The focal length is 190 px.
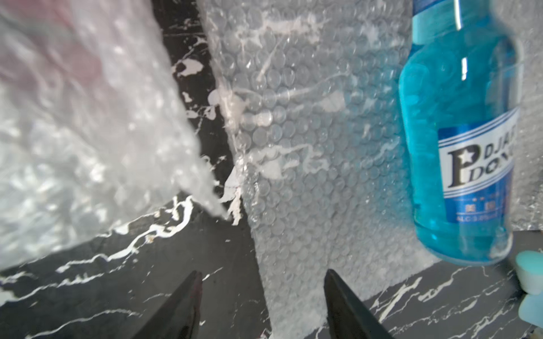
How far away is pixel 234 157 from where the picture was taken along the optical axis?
0.122 meters

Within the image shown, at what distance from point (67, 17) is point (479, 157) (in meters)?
0.224

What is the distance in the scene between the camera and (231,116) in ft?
0.382

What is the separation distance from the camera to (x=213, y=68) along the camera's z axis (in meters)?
0.108

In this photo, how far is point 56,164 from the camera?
0.321ft

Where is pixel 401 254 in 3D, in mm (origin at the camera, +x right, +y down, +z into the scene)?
(135, 76, 187)

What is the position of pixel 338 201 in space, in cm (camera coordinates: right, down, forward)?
(6.0, 2.3, 15.4)

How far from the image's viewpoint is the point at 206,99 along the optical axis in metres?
0.111

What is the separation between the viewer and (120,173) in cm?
10.7

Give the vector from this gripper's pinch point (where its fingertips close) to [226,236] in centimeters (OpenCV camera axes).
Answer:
(-2.7, -0.9, 3.7)

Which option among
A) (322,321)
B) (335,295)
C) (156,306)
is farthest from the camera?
(322,321)

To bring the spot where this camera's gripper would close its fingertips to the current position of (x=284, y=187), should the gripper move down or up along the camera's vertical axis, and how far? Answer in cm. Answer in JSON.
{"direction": "up", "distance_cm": 4.0}

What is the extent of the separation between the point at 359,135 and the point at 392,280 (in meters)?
0.148

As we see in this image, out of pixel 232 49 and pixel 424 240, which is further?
pixel 424 240

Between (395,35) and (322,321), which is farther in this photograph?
(322,321)

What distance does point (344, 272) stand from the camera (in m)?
0.171

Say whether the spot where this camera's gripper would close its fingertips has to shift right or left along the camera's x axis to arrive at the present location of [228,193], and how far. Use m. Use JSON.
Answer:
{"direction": "left", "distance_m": 0.024}

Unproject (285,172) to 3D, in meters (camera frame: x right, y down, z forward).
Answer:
(0.015, 0.000, 0.134)

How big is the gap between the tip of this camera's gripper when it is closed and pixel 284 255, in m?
0.056

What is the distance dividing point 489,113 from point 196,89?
0.527ft

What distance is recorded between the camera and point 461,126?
0.110 m

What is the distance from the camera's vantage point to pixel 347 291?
0.079 m

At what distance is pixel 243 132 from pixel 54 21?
3.85 inches

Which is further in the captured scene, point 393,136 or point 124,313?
point 393,136

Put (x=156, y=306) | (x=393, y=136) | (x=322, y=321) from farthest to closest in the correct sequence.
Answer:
(x=322, y=321), (x=393, y=136), (x=156, y=306)
